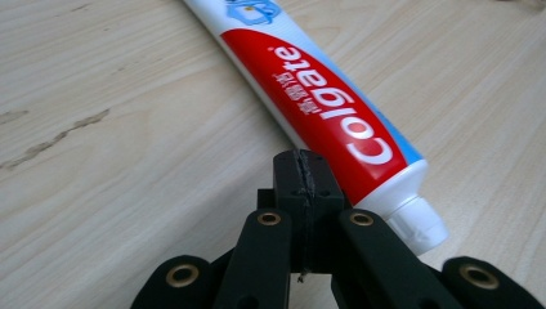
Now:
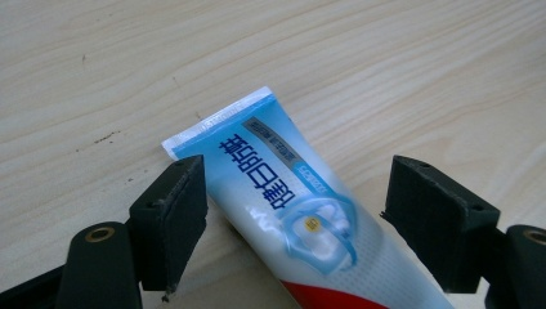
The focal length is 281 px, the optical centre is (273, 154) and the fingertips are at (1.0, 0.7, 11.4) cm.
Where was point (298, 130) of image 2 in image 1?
out of view
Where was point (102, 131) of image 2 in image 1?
[76, 4]
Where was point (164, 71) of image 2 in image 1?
out of view
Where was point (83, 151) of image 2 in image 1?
[62, 16]
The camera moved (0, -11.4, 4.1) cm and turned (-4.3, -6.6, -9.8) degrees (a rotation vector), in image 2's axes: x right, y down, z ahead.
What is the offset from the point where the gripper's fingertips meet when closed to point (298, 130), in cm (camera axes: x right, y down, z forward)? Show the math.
Same point in image 1: out of view, so can't triangulate
Depth ≈ 13.1 cm
Right of the camera = (x − centre x) × depth / focal length = (298 − 273) × 13.1 / 281 = 1.2 cm
Down from the camera = (y − centre y) × depth / focal length = (130 − 154) × 13.1 / 281 = -1.1 cm
From the fingertips = (right, down, depth) − fingertips = (1.2, -1.1, 13.1) − (1.0, 0.7, 11.4) = (0.2, -1.8, 1.7) cm
If I closed now, would that point be between the fingertips? no
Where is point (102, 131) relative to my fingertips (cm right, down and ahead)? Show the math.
Same point in image 1: (76, 4)
Lens distortion: small
With the camera's turn undone = (76, 4) rotated by (4.3, 6.6, 9.8) degrees = (142, -42)
Shift in y = -42 − 131 = -173 px
Pixels from centre = -42 − 154 = -196 px
Depth = (focal length × move down − pixels from centre × move ahead) / shift = (281 × (-11.4) − (-196) × 4.1) / (-173) = (-3203.4 − (-803.6)) / (-173) = -2399.8 / (-173) = 13.9 cm
Right of the camera = (x − centre x) × depth / focal length = (102 − 273) × 13.9 / 281 = -8.5 cm
Down from the camera = (y − centre y) × depth / focal length = (131 − 154) × 13.9 / 281 = -1.1 cm
From the fingertips = (right, down, depth) − fingertips = (-8.5, -1.1, 13.9) − (1.0, 0.7, 11.4) = (-9.5, -1.8, 2.5) cm
If I closed now, would that point be between the fingertips? no
